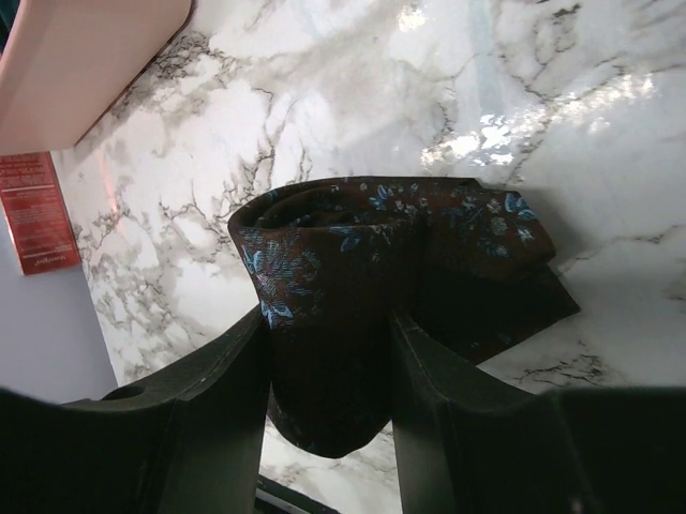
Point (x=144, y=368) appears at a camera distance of 44.0 cm.
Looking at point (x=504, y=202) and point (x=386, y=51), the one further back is point (x=386, y=51).
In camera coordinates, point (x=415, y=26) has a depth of 15.6 cm.
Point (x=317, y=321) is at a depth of 11.6 cm.
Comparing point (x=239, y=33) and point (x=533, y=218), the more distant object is point (x=239, y=33).
